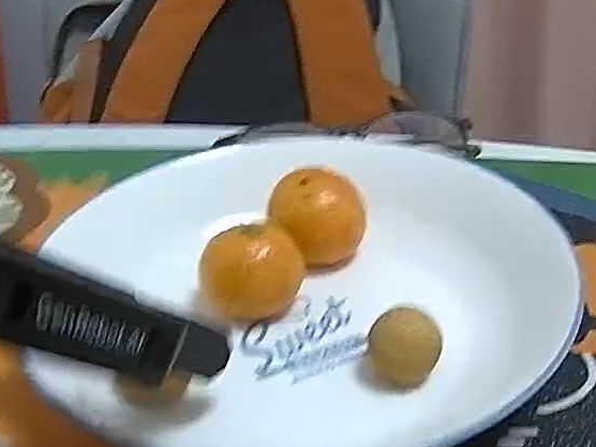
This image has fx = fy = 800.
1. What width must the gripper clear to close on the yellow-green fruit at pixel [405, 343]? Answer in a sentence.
I'd estimate 25 millimeters.
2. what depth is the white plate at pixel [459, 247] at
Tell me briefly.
322 millimeters or so.
